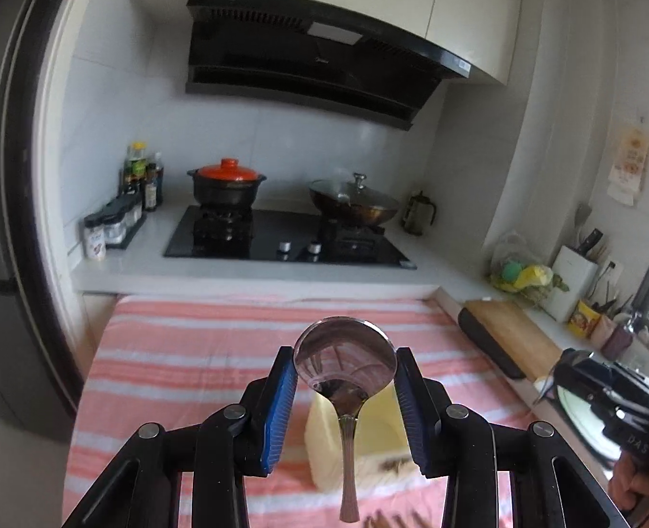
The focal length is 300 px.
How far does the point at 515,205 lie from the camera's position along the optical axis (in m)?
0.88

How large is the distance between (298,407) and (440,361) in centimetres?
34.1

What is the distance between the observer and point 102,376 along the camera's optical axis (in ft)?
1.23

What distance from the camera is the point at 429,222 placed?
121.2 cm

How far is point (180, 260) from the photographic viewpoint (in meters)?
0.67

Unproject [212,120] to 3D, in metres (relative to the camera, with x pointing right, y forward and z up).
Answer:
(-0.420, 0.953, 0.536)

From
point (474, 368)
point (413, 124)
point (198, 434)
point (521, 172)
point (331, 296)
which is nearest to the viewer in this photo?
point (198, 434)

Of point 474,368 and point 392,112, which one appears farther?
point 392,112

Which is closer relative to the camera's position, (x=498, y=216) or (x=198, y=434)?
(x=198, y=434)

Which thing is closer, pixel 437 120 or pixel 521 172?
pixel 521 172

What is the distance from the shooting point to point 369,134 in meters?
1.13

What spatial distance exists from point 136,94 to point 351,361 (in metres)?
1.13

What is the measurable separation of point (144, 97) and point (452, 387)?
4.306 ft

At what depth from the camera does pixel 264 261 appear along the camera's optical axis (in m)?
0.75

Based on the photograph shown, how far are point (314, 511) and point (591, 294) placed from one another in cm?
108.6

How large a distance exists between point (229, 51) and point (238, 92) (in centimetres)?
16.4

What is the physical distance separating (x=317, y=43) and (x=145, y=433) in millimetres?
1011

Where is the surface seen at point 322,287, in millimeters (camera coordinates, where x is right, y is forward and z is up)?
(-4, 718, -57)

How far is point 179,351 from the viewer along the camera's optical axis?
48.1cm

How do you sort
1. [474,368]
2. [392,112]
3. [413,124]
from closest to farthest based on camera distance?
[474,368] → [392,112] → [413,124]

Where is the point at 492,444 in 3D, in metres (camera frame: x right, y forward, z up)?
(0.043, 0.056, -0.046)

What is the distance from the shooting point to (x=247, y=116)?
0.98 meters

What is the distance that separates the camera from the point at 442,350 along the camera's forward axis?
0.64m
